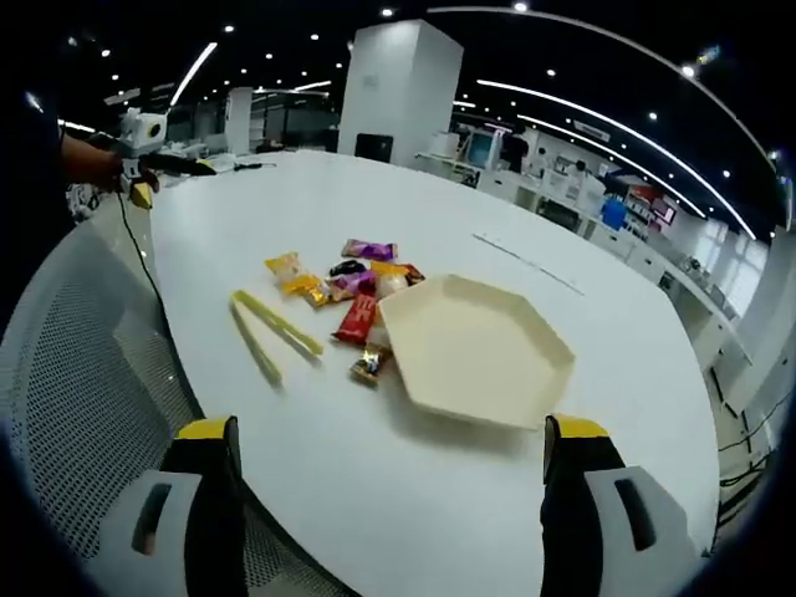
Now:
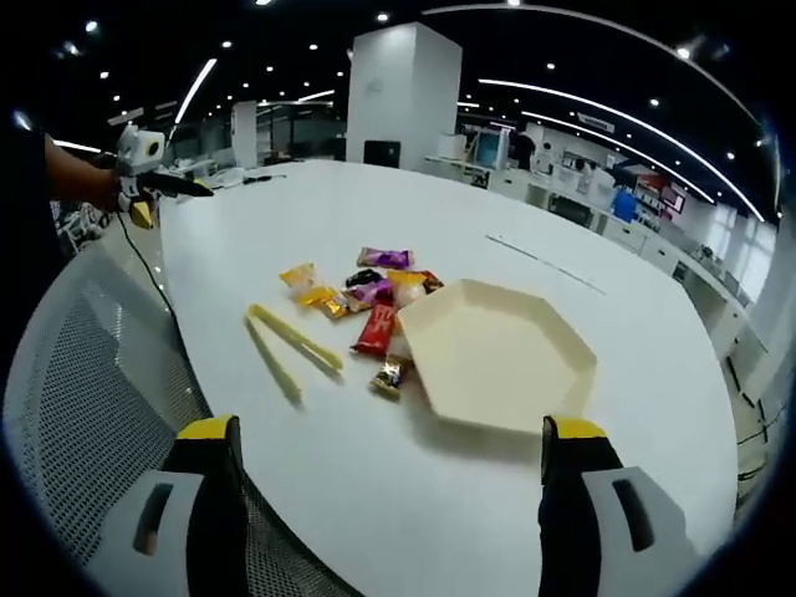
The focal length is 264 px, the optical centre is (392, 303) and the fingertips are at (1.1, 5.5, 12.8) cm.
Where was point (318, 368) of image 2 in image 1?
[299, 353]
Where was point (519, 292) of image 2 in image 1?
[500, 290]
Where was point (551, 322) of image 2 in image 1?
[530, 320]
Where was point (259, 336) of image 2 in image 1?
[242, 321]
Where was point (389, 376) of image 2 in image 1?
[368, 364]
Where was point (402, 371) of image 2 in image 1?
[381, 359]
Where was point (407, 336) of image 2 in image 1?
[387, 326]
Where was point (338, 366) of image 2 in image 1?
[319, 352]
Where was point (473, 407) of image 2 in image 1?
[450, 396]
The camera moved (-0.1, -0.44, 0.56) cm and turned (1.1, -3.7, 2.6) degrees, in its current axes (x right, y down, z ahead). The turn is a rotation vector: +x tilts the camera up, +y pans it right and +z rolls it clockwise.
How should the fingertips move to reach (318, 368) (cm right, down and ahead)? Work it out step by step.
In image 1: (299, 353)
Lens distortion: small
Without the rotation = (299, 353) rotated by (-1.1, 3.7, -2.6) degrees = (320, 361)
Parallax in y = 361 - 368 = -7 px, too small to triangulate
Estimated depth ≈ 23.3 cm
Right of the camera ≈ -6.9 cm
Down from the camera ≈ 6.0 cm
Offset = (right, down, depth) - fingertips = (-6.9, 6.0, 23.3) - (1.1, 5.5, 12.8) = (-8.0, 0.5, 10.5) cm
If I closed now, would that point be between the fingertips? no
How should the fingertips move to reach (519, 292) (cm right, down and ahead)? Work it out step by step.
In image 1: (500, 290)
Lens distortion: small
Without the rotation = (500, 290) rotated by (-1.1, 3.7, -2.6) degrees = (520, 289)
Parallax in y = 289 - 292 = -3 px, too small to triangulate
Estimated depth ≈ 30.7 cm
Right of the camera ≈ 16.0 cm
Down from the camera ≈ -1.4 cm
Offset = (right, down, depth) - fingertips = (16.0, -1.4, 30.7) - (1.1, 5.5, 12.8) = (14.9, -6.9, 17.9) cm
If I closed now, would that point be between the fingertips? no
